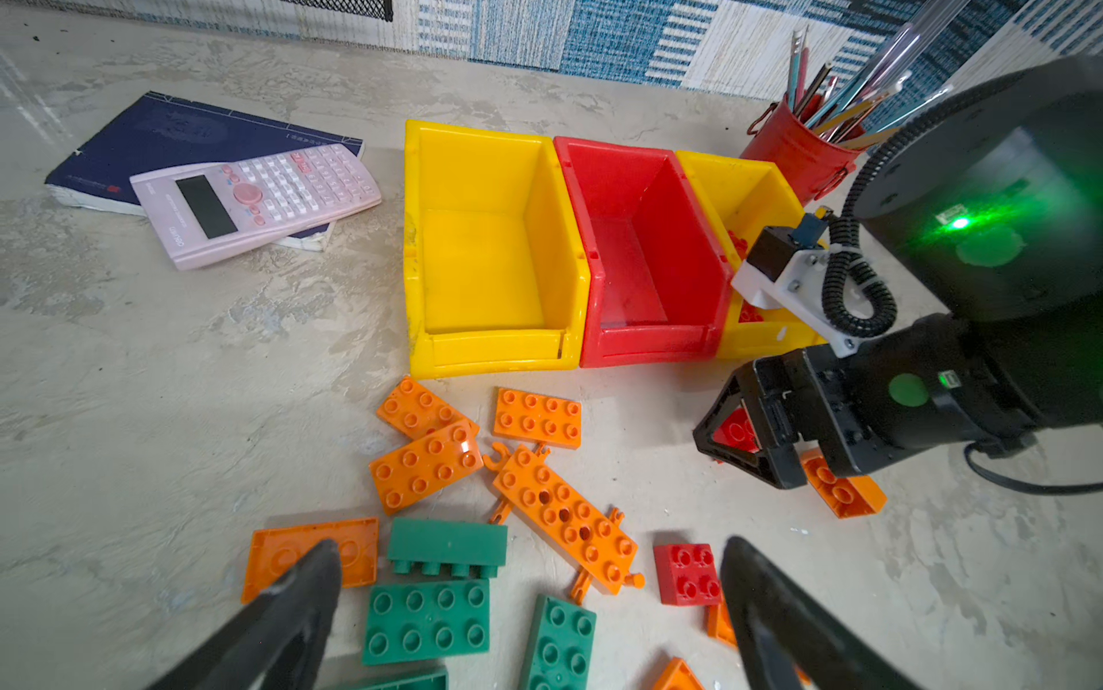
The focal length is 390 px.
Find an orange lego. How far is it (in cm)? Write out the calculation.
Location: (431, 463)
Endpoints: (414, 441), (438, 490)
Size in the image = sqrt((438 - 414)**2 + (490 - 441)**2) = 55 px
Actual size ~ 3.2 cm
Distance from the camera = focal length * actual size / size in the image = 390 * 3.2 / 55 = 22.7 cm
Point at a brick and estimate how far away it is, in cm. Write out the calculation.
Location: (431, 619)
Endpoints: (367, 626), (489, 617)
Size in the image = sqrt((489 - 367)**2 + (626 - 617)**2) = 122 px
Actual size ~ 6.2 cm
Distance from the camera = focal length * actual size / size in the image = 390 * 6.2 / 122 = 19.8 cm
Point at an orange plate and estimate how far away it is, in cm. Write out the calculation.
Location: (530, 418)
Endpoints: (496, 411), (580, 426)
Size in the image = sqrt((580 - 496)**2 + (426 - 411)**2) = 85 px
Actual size ~ 6.2 cm
Distance from the camera = focal length * actual size / size in the image = 390 * 6.2 / 85 = 28.4 cm
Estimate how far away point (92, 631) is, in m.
0.18
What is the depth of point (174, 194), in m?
0.28
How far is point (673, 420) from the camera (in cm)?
31.5
